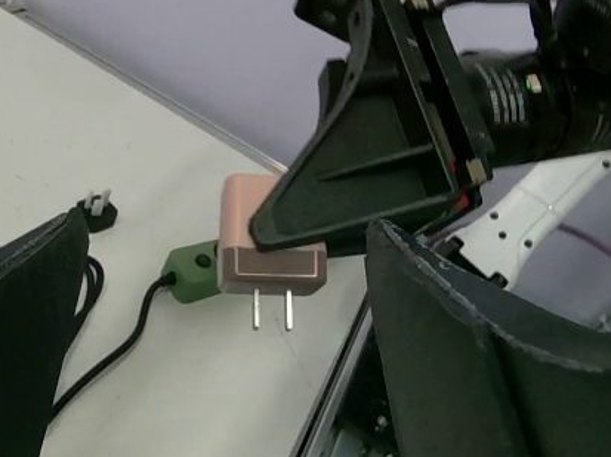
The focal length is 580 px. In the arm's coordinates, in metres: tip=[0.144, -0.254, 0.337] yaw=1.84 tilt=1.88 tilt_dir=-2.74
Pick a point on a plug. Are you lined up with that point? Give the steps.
Plug: at (295, 271)
Spot straight below the gripper: below the picture
Offset right in the picture ≈ 0.043 m
Offset up in the picture ≈ 0.052 m
Picture right, in the arm's axes = (cos(yaw), sin(yaw)) = (cos(1.84), sin(1.84)) = (-0.266, 0.964)
Picture up, in the arm's axes = (-sin(yaw), cos(yaw)) = (-0.964, -0.266)
Move = offset right · picture right + offset up · picture up = 0.043 · (-0.266, 0.964) + 0.052 · (-0.964, -0.266) = (-0.062, 0.028) m
New position = tip + move = (0.144, -0.254) + (-0.062, 0.028) = (0.082, -0.226) m
Length of the move = √((-0.062)² + 0.028²) = 0.068 m
Lined up (within 0.02 m)? 0.068 ≥ 0.02, so no
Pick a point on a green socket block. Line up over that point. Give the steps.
Green socket block: at (193, 263)
Spot straight below the gripper: below the picture
Offset right in the picture ≈ 0.055 m
Offset up in the picture ≈ 0.308 m
Picture right, in the arm's axes = (cos(yaw), sin(yaw)) = (cos(1.84), sin(1.84)) = (-0.266, 0.964)
Picture up, in the arm's axes = (-sin(yaw), cos(yaw)) = (-0.964, -0.266)
Move = offset right · picture right + offset up · picture up = 0.055 · (-0.266, 0.964) + 0.308 · (-0.964, -0.266) = (-0.312, -0.029) m
New position = tip + move = (0.144, -0.254) + (-0.312, -0.029) = (-0.168, -0.283) m
Length of the move = √((-0.312)² + (-0.029)²) = 0.313 m
Lined up already (within 0.02 m)? 0.313 ≥ 0.02, so no
